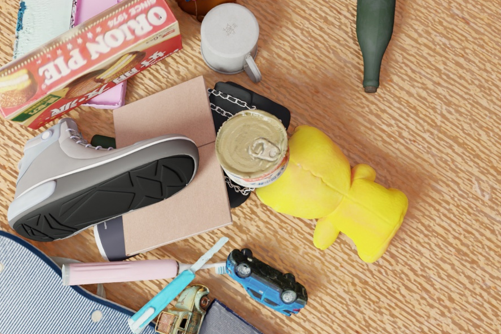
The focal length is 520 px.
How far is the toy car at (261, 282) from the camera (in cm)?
68.6
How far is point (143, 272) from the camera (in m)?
0.66
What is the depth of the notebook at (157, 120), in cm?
66.3
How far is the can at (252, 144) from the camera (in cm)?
61.2
